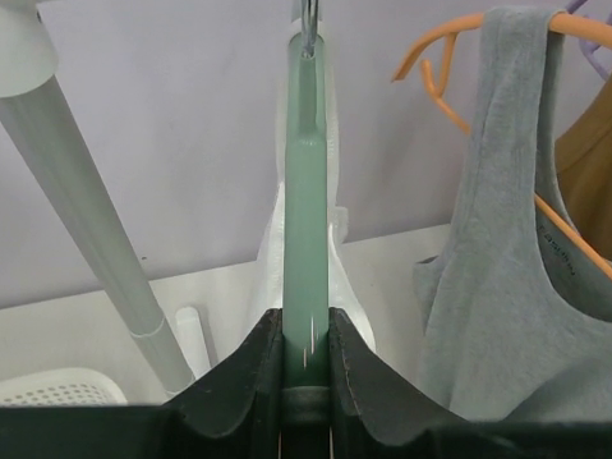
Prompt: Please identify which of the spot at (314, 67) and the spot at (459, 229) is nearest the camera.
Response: The spot at (314, 67)

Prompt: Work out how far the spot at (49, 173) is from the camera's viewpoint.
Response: 16.7 cm

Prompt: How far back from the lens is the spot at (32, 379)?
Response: 52.6 cm

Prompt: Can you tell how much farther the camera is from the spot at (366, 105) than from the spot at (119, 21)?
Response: 13.1 cm

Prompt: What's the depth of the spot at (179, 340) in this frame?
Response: 62.2 cm

